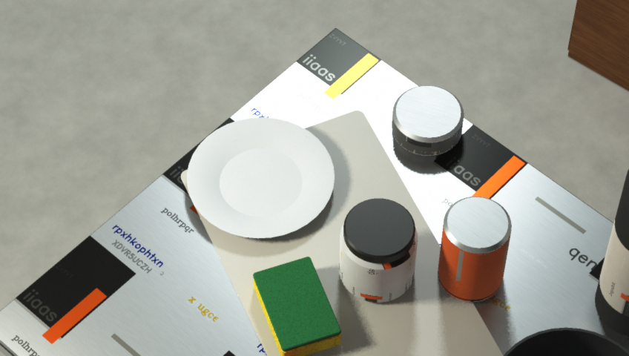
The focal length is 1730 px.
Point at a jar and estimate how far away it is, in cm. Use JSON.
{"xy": [377, 250], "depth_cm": 186.4}
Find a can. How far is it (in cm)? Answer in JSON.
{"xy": [474, 248], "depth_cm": 184.9}
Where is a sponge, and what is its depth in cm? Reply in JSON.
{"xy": [297, 308], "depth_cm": 189.8}
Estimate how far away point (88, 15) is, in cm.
334.9
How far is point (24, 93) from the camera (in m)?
3.238
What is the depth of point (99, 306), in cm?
193.4
